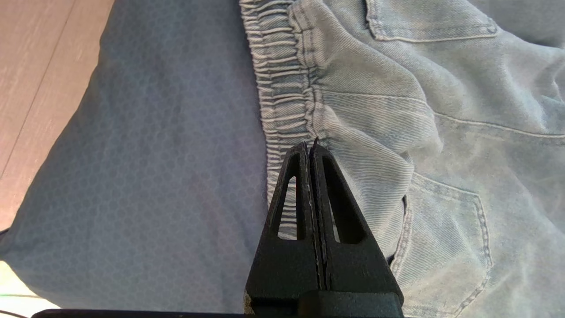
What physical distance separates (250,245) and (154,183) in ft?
0.295

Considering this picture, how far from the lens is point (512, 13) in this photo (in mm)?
264

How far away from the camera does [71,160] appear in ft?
0.715

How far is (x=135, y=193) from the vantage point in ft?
0.709

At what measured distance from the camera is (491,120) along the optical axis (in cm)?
26.5

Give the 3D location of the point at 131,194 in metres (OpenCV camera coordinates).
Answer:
(-0.114, 0.024, 0.216)

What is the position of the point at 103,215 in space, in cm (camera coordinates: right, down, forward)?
(-13.6, 3.9, 21.6)

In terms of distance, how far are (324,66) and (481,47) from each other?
0.472 ft

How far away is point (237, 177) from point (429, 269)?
0.171m

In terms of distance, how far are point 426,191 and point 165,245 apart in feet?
0.717

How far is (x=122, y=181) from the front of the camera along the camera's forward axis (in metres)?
0.215

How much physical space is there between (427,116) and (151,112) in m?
0.216

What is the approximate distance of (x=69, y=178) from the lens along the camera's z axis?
0.712ft

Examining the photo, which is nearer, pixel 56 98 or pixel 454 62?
pixel 454 62

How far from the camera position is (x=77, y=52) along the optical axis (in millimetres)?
743

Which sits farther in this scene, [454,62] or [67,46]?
[67,46]

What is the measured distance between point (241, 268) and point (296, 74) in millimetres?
163

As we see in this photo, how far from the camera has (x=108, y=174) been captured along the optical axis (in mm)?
215

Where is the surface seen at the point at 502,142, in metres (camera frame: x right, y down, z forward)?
(0.210, -0.019, 0.272)

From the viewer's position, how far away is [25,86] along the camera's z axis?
70.4cm

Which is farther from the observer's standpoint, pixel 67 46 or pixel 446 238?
pixel 67 46
